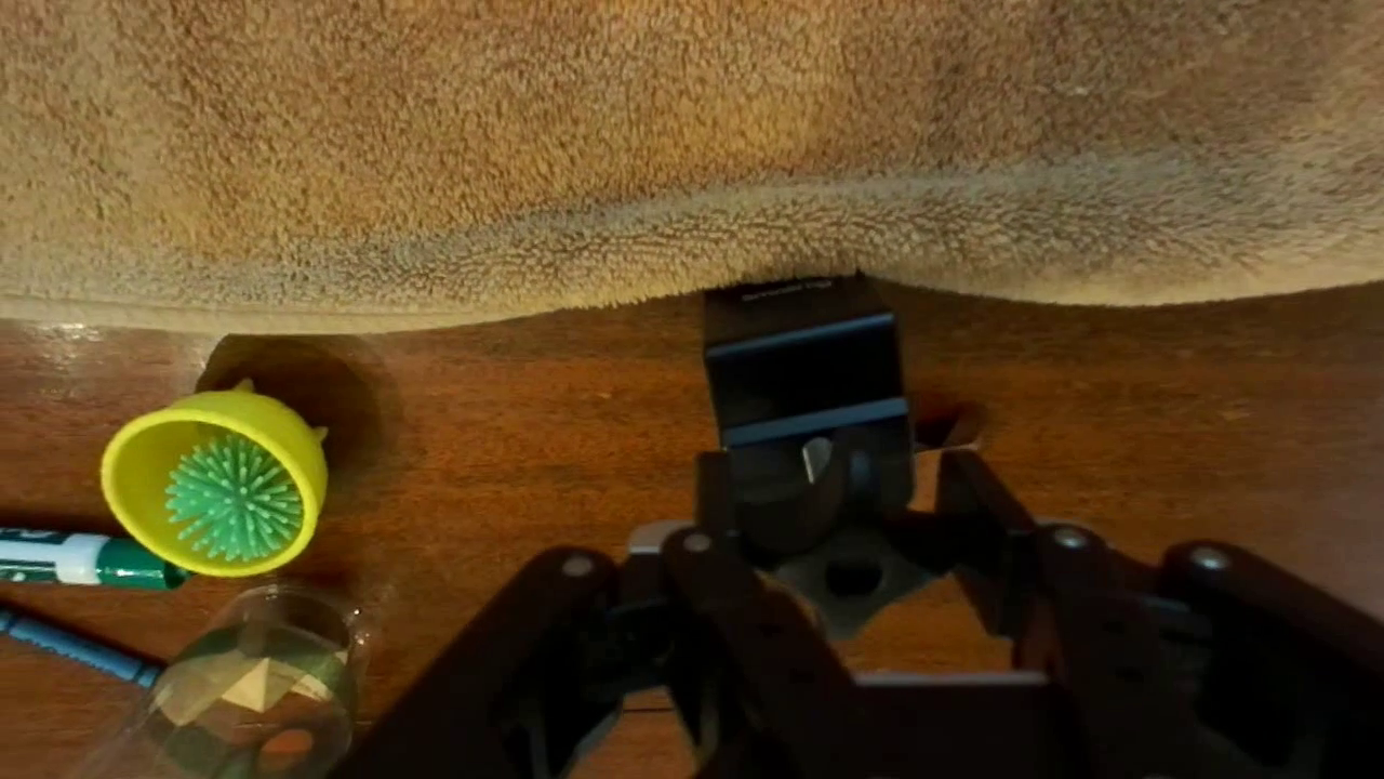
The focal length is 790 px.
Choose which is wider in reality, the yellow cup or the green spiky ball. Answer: The yellow cup
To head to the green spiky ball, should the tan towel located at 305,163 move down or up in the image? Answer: Down
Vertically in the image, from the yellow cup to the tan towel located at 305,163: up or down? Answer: Up
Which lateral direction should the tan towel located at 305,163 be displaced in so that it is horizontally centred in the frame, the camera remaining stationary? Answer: Right
